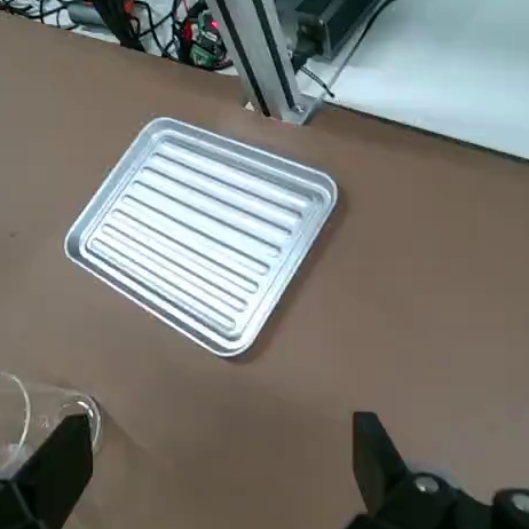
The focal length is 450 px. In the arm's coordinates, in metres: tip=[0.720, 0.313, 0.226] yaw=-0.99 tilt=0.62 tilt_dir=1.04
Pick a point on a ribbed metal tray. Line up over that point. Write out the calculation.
Ribbed metal tray: pixel (200, 226)
Spot straight below the gripper: (326, 440)
Offset right in the picture ≈ -0.115 m
Offset up in the picture ≈ 0.209 m
Picture right, in the arm's axes = (cos(yaw), sin(yaw)) = (cos(-0.99), sin(-0.99)) = (0.549, -0.836)
Picture up, in the arm's axes = (-sin(yaw), cos(yaw)) = (0.836, 0.549)
Move = offset right · picture right + offset up · picture up = -0.115 · (0.549, -0.836) + 0.209 · (0.836, 0.549) = (0.112, 0.211) m
New position = tip + move = (0.720, 0.313) + (0.112, 0.211) = (0.832, 0.524) m
Length of the move = √(0.112² + 0.211²) = 0.239 m
Lined up before moving (within 0.02 m)? 0.239 ≥ 0.02, so no
